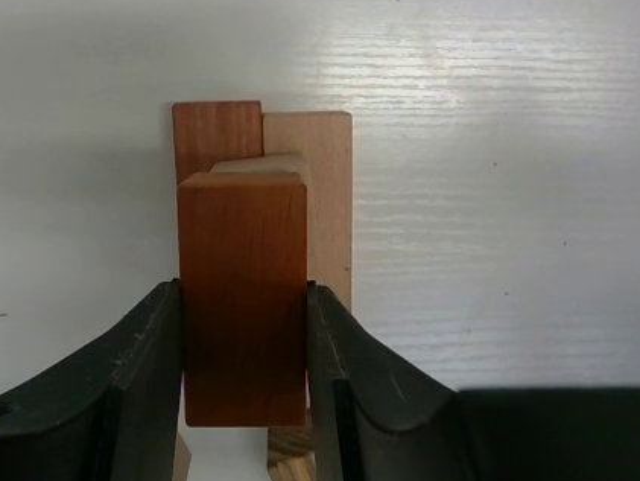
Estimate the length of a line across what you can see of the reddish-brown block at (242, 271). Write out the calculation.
Real size ~ 6.1 cm
Edges: (242, 174), (242, 425)
Size in pixels = 425 - 174 = 251 px
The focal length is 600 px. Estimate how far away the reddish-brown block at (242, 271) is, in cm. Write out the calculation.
Distance = focal length * real size / size in pixels = 600 * 6.1 / 251 = 14.6 cm
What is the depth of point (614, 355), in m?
0.231
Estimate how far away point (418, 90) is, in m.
0.209
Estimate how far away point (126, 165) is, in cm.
21.5
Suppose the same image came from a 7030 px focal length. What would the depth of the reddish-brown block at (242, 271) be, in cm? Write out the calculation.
Distance = focal length * real size / size in pixels = 7030 * 6.1 / 251 = 170.8 cm
